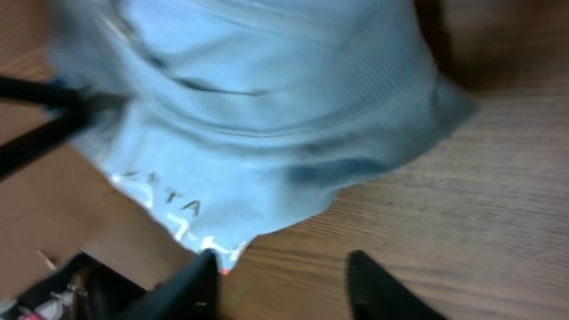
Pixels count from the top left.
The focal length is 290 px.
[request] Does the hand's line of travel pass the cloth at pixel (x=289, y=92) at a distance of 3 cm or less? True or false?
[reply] False.
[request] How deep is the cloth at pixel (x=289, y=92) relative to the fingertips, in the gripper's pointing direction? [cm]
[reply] ~5 cm.
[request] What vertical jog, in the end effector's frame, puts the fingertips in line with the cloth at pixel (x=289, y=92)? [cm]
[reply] 5 cm up.
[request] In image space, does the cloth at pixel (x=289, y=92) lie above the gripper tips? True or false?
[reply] True.
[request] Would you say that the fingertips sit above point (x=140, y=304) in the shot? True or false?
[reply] True.
